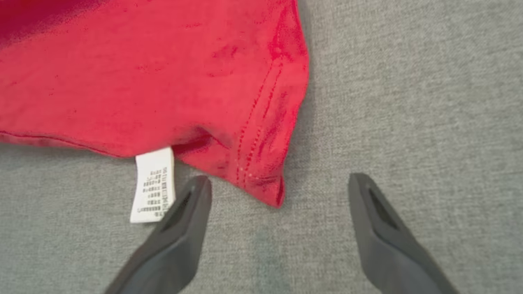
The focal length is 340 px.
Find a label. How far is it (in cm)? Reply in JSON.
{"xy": [153, 184], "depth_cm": 15.8}
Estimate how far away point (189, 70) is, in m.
0.169
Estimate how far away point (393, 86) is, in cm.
13.0
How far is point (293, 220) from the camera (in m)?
0.129
